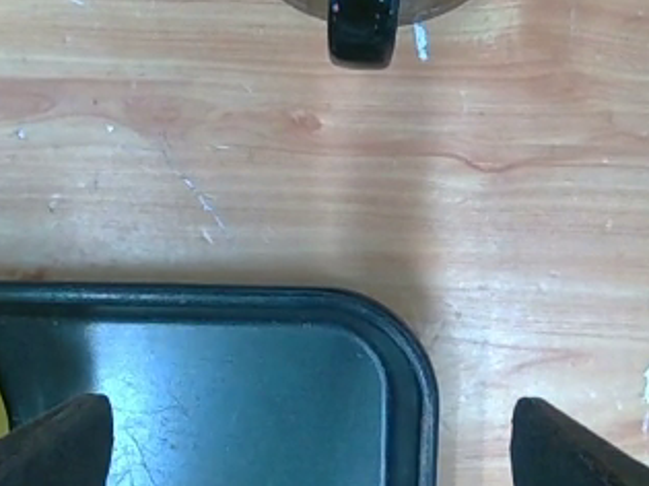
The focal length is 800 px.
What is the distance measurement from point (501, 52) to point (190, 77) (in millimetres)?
99

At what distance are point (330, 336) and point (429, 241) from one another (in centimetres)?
4.5

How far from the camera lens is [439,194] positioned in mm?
263

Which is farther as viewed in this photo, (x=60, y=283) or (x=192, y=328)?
(x=192, y=328)

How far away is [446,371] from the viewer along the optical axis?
268mm

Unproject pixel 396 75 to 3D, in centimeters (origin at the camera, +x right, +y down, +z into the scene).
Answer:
(2.3, -5.3, 26.0)

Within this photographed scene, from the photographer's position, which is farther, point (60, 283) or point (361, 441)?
point (361, 441)

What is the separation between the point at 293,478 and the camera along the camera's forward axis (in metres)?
0.272

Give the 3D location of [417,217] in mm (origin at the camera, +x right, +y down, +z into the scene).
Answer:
(30, -8, 264)

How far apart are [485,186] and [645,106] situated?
0.186 ft

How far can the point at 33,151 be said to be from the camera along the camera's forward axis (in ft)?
0.877

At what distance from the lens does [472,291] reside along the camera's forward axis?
0.265 m

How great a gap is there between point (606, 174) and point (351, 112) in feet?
0.278

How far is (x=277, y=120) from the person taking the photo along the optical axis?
0.263 meters

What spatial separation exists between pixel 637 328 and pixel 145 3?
0.192 m

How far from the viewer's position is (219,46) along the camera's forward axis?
26.2cm

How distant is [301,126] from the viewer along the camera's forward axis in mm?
263

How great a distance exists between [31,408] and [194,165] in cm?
10.1

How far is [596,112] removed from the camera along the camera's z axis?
0.258 meters

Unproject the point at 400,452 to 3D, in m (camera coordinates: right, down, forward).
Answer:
(0.026, 0.070, 0.263)
